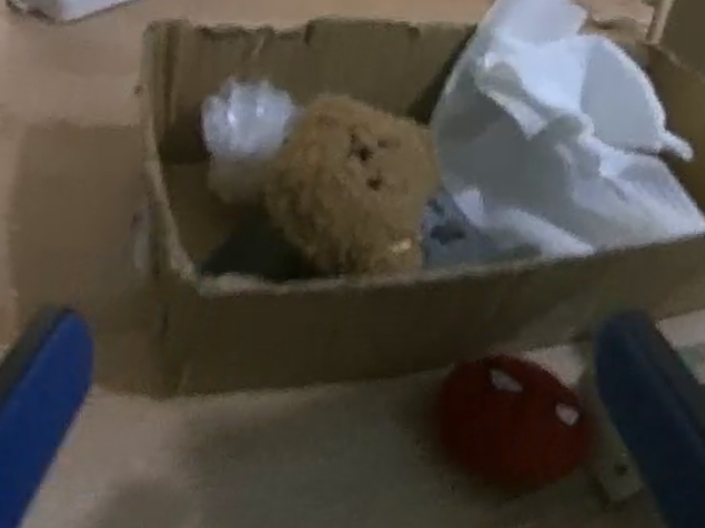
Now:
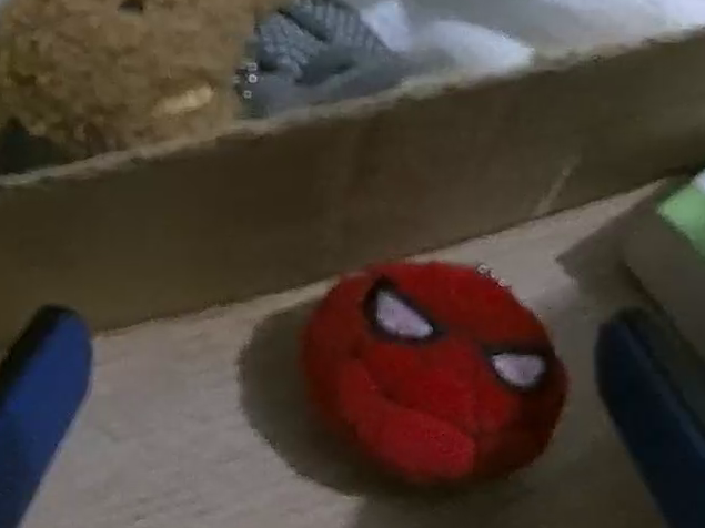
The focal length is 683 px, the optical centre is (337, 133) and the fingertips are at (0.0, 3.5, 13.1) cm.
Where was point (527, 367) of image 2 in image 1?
[571, 415]
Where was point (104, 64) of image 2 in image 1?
[362, 220]
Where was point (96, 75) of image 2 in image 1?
[357, 226]
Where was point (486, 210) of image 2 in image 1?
[546, 328]
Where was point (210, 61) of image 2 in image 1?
[411, 225]
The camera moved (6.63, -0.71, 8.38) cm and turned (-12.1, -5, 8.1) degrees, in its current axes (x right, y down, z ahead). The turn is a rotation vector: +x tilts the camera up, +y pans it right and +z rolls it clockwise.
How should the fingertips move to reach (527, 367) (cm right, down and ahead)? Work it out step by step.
Same point in image 1: (571, 415)
Lens distortion: too large to triangulate
Estimated depth ≈ 11.6 cm
Right of the camera ≈ 3.5 cm
Down from the camera ≈ 4.3 cm
From the fingertips = (right, down, depth) - fingertips = (3.5, 4.3, 11.6) - (0.0, 3.5, 13.1) = (3.5, 0.8, -1.5) cm
Between the fingers? maybe
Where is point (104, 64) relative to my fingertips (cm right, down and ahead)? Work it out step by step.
Same point in image 1: (362, 220)
Lens distortion: small
Corrected for the turn = (362, 220) rotated by (12.1, 5, -8.1) degrees = (424, 67)
Disparity in x = 424 - 104 = 320 px
Pixels from centre = 424 - 337 = 87 px
Depth = (focal length * move right - pixels from centre * move ahead) / disparity = (683 * 6.63 - 87 * 8.38) / 320 = (4528.29 - 729.06) / 320 = 3799.23 / 320 = 11.9 cm
Right of the camera ≈ -4.2 cm
Down from the camera ≈ -1.3 cm
From the fingertips = (right, down, depth) - fingertips = (-4.2, -1.3, 11.9) - (0.0, 3.5, 13.1) = (-4.2, -4.8, -1.2) cm
Between the fingers? no
